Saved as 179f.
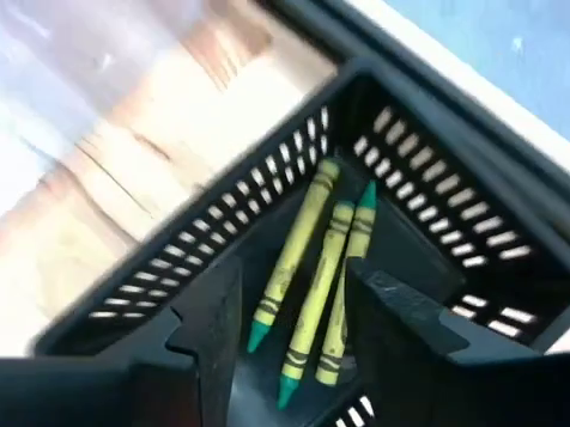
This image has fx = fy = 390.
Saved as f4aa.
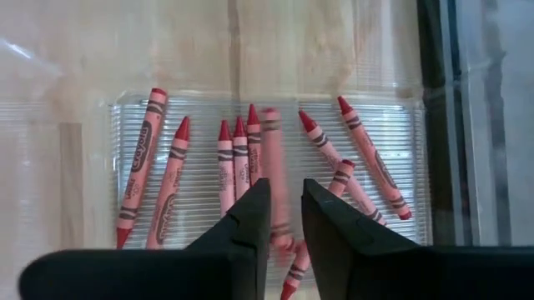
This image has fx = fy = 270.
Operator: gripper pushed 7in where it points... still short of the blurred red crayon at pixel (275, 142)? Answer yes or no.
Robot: no
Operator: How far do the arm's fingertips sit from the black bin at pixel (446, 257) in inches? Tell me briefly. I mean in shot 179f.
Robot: roughly 3.8in
